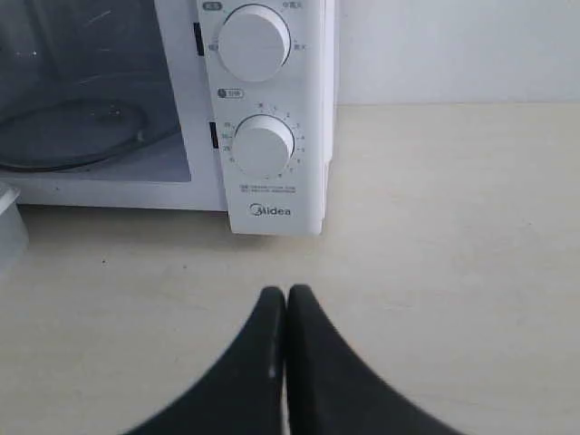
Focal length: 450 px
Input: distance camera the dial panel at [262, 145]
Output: Roughly 332 millimetres
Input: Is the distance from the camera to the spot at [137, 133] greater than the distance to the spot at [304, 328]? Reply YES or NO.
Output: YES
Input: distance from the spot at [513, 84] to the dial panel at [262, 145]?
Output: Roughly 486 millimetres
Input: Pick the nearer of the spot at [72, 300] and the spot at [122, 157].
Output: The spot at [72, 300]
